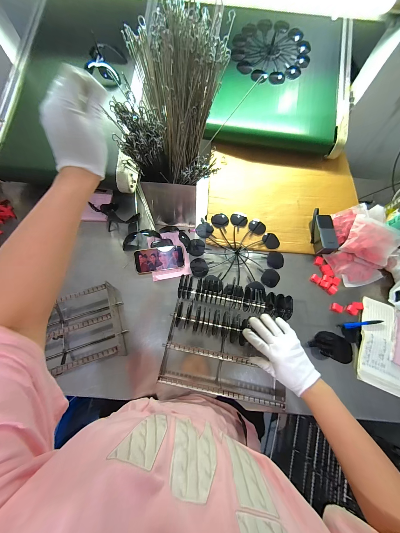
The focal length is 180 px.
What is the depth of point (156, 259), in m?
0.596
